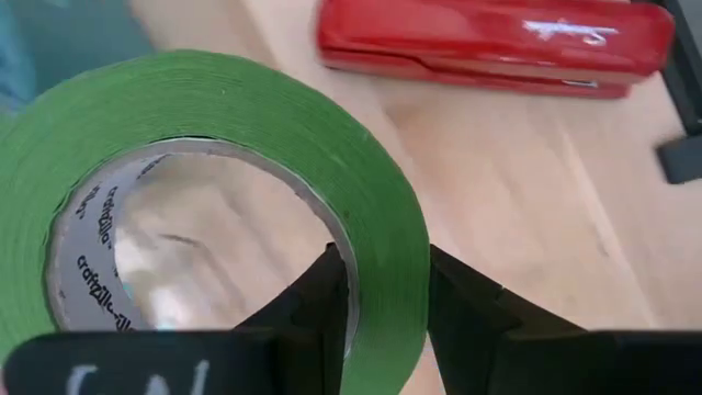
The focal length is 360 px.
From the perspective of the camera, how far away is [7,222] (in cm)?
7.9

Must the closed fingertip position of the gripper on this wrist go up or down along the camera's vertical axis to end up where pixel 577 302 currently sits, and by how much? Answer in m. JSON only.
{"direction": "down", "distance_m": 0.045}

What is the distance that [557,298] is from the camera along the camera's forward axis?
0.22 m

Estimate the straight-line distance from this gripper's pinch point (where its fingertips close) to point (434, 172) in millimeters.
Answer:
124

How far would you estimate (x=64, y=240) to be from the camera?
0.08 meters

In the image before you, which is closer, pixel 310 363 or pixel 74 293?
pixel 310 363

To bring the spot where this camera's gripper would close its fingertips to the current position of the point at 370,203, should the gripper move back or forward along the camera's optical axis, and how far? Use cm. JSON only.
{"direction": "back", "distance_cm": 2.8}

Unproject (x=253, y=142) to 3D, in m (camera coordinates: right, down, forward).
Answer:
(-0.022, -0.013, 0.077)

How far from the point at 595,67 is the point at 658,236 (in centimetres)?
12.8

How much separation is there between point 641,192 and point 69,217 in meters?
0.27

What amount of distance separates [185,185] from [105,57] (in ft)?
0.31

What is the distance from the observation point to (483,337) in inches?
2.49

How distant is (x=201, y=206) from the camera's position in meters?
0.25

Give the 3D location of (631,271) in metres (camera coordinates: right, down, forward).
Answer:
(0.170, 0.043, 0.216)

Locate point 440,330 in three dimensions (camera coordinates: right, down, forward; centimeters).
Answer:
(2.1, 3.1, 8.5)

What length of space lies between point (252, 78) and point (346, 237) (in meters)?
0.04

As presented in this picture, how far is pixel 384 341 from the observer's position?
0.09 meters

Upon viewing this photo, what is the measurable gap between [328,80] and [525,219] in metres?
0.15

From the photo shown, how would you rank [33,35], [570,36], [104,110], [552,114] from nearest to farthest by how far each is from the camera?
[104,110] → [570,36] → [552,114] → [33,35]

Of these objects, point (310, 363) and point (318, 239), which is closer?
point (310, 363)

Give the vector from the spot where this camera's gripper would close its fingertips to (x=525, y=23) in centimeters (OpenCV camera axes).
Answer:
(6.3, -9.5, 4.1)

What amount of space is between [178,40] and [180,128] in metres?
0.19

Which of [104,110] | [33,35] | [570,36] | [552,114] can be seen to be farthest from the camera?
[33,35]

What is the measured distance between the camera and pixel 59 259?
8.3cm

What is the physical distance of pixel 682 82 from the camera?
0.20m

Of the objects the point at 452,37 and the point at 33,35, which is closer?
the point at 452,37

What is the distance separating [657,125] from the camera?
20.0cm
